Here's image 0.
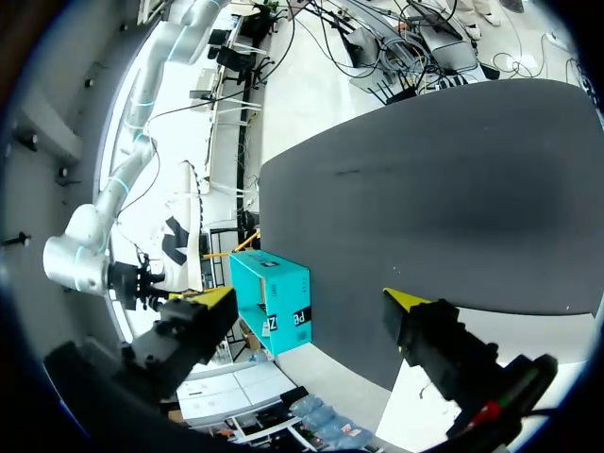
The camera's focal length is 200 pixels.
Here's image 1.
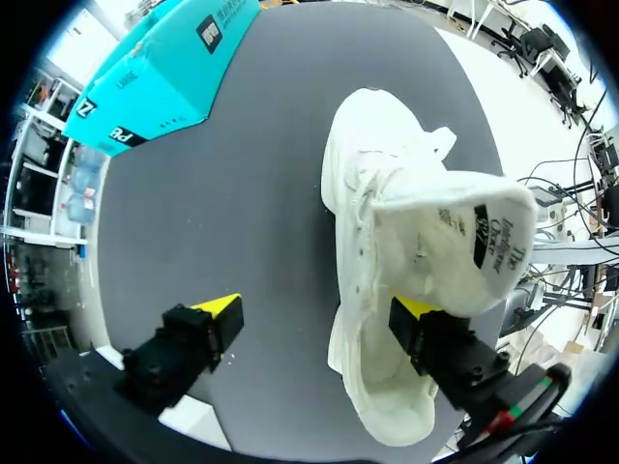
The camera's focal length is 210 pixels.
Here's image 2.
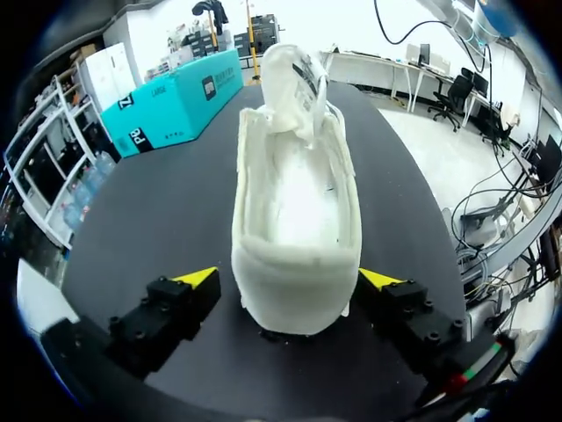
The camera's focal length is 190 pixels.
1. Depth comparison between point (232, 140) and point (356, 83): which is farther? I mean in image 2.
point (356, 83)
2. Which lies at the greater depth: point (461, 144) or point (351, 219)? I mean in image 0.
point (351, 219)
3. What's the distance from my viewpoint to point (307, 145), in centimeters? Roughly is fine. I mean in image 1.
20
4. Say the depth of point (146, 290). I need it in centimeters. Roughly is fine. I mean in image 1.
21
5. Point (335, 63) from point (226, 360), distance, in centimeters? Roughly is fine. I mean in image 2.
327
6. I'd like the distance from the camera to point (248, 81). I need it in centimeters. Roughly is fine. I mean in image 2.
251
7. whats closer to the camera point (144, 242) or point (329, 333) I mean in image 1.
point (329, 333)
